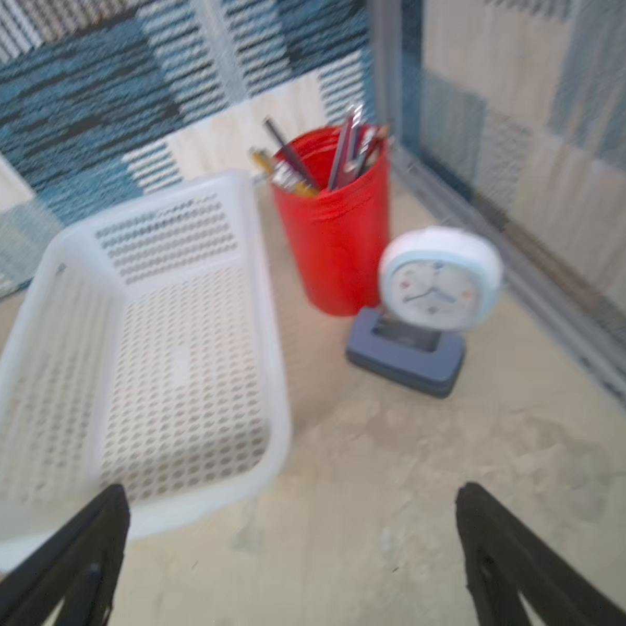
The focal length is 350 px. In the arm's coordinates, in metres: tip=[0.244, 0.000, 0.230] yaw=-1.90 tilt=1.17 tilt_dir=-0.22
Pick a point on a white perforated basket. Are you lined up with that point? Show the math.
White perforated basket: pixel (274, 347)
Going straight down, the gripper lands at: (370, 584)
Offset right in the picture ≈ -0.048 m
Offset up in the picture ≈ 0.135 m
Picture right, in the arm's axes = (cos(yaw), sin(yaw)) = (cos(-1.90), sin(-1.90)) = (-0.323, -0.946)
Picture up, in the arm's axes = (-sin(yaw), cos(yaw)) = (0.946, -0.323)
Move = offset right × picture right + offset up × picture up = -0.048 × (-0.323, -0.946) + 0.135 × (0.946, -0.323) = (0.143, 0.002) m
Target = tip + move = (0.244, 0.000) + (0.143, 0.002) = (0.387, 0.002) m
Distance to move = √(0.143² + 0.002²) = 0.143 m
Lined up (within 0.02 m)? 0.143 ≥ 0.02, so no
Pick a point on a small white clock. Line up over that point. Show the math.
Small white clock: pixel (437, 282)
Going straight down, the gripper lands at: (370, 584)
Offset right in the picture ≈ 0.094 m
Offset up in the picture ≈ 0.205 m
Picture right, in the arm's axes = (cos(yaw), sin(yaw)) = (cos(-1.90), sin(-1.90)) = (-0.323, -0.946)
Picture up, in the arm's axes = (-sin(yaw), cos(yaw)) = (0.946, -0.323)
Move = offset right × picture right + offset up × picture up = 0.094 × (-0.323, -0.946) + 0.205 × (0.946, -0.323) = (0.164, -0.155) m
Target = tip + move = (0.244, 0.000) + (0.164, -0.155) = (0.408, -0.155) m
Distance to move = √(0.164² + (-0.155)²) = 0.226 m
Lined up already (within 0.02 m)? 0.226 ≥ 0.02, so no
